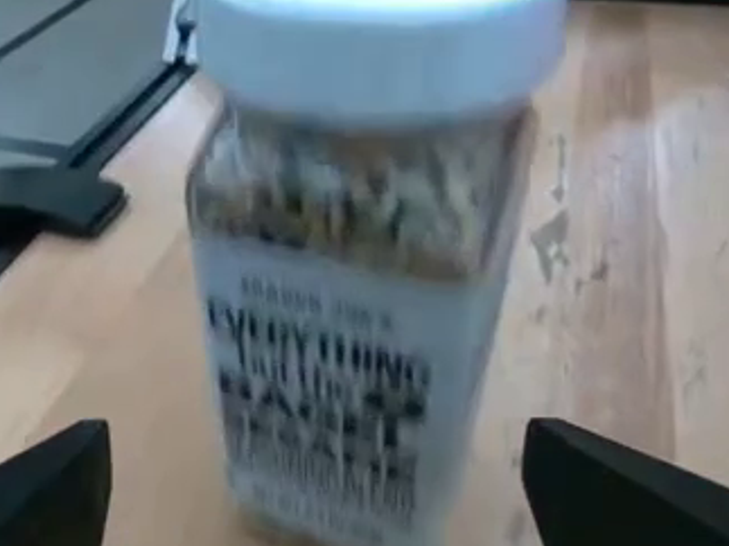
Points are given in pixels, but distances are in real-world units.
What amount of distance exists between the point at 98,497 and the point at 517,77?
0.07m

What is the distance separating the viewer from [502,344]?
0.19 meters

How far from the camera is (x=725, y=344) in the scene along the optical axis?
19.7cm

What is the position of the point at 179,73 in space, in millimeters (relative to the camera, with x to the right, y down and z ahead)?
(-84, -90, 325)

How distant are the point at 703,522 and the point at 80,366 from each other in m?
0.15

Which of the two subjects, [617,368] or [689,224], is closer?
[617,368]

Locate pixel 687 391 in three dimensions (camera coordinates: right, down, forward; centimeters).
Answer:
(7.4, 2.8, 18.3)

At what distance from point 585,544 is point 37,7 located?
3.08 meters

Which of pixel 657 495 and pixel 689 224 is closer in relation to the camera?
pixel 657 495

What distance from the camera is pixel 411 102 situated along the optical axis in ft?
0.23

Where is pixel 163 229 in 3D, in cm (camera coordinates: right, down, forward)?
(-6.5, -1.4, 23.0)

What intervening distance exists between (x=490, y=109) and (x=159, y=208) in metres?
0.18

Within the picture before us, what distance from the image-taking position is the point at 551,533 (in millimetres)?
101

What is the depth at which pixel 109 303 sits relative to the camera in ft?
0.66

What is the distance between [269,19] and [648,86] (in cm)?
27.2

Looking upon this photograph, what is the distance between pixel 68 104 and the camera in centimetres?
207.8

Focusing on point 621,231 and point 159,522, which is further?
point 621,231

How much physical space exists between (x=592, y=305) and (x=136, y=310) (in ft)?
0.41

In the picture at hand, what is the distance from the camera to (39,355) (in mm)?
183

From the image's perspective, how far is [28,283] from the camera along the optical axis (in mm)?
207

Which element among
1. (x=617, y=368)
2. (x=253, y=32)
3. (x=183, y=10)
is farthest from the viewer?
(x=183, y=10)

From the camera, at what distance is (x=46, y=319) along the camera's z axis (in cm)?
19.5

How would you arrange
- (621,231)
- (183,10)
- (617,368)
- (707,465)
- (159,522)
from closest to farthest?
(159,522)
(707,465)
(617,368)
(621,231)
(183,10)
